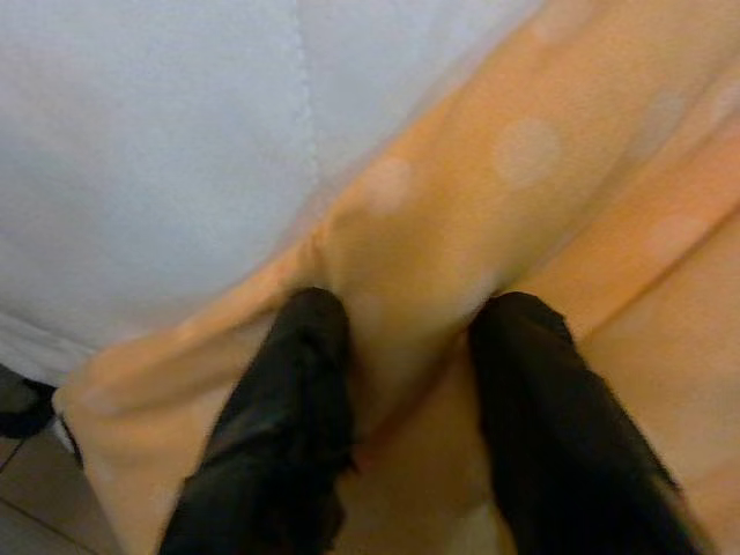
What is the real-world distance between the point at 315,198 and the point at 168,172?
1.24 inches

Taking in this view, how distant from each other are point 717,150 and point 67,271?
0.142m

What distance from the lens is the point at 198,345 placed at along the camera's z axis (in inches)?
4.18

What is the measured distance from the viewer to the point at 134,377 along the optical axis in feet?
0.376

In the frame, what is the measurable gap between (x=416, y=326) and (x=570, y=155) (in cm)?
3.9

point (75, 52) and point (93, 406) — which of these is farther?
point (93, 406)

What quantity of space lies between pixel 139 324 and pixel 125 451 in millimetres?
34

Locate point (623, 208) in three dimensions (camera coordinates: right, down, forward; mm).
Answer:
(48, -13, 88)

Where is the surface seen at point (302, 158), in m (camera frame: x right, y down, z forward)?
(-0.014, -0.023, 0.093)

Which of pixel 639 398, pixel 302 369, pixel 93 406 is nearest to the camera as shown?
pixel 302 369

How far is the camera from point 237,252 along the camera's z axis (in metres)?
0.102

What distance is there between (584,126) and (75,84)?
93 mm

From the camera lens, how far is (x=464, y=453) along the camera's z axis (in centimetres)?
8.9

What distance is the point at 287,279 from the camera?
0.317ft

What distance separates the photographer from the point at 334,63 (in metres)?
0.087

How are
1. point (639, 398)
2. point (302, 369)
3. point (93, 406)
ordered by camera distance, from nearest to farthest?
point (302, 369)
point (639, 398)
point (93, 406)

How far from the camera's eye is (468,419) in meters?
0.089

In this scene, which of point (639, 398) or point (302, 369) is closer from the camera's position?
point (302, 369)

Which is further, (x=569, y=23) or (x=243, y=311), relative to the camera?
(x=243, y=311)

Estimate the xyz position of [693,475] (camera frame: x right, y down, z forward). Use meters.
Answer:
(0.065, 0.040, 0.094)

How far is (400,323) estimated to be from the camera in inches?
3.37

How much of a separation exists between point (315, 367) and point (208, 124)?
5.1cm

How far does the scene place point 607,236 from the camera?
8.9cm
